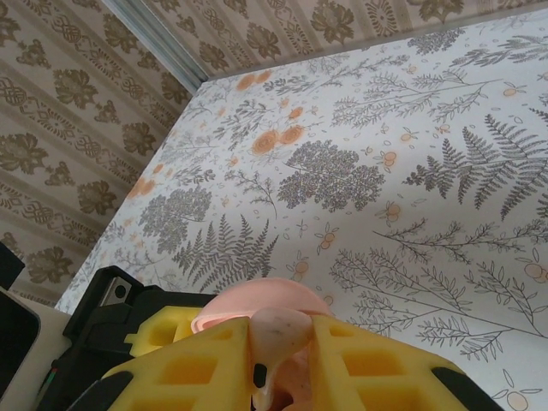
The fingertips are 17 cm off the table.
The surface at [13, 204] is 12 cm above the table.
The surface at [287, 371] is 16 cm above the table.
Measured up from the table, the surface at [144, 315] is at 17 cm.
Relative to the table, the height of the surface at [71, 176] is 7 cm.
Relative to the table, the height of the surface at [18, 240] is 8 cm.
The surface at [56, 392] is 18 cm above the table.
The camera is 25 cm above the table.
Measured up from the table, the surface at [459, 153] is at 0 cm.
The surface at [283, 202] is 0 cm above the table.
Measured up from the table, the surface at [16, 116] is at 19 cm.
